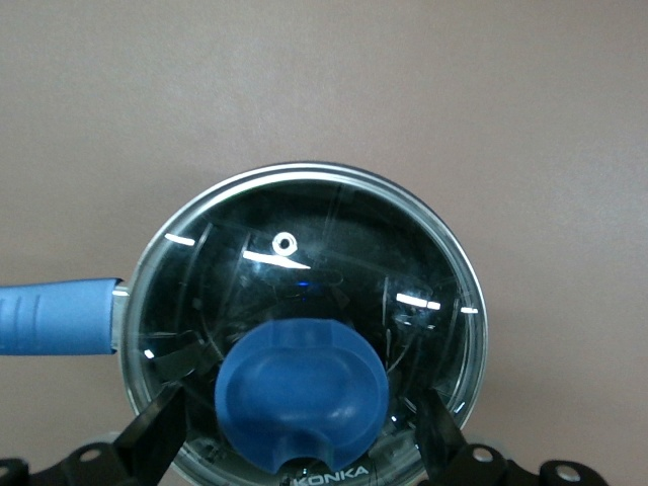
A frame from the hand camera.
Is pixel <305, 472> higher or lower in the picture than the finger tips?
lower
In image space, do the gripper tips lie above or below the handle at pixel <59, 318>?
below
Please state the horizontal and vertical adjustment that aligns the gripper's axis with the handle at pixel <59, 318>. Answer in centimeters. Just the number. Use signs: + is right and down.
-10.9, -3.0
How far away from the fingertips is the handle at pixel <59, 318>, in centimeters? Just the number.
11.3
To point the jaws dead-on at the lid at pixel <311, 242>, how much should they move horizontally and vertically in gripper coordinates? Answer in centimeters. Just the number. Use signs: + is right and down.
0.3, -6.4
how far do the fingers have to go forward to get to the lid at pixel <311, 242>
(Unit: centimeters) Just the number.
1.1
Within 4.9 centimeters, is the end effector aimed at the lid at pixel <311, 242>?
nope
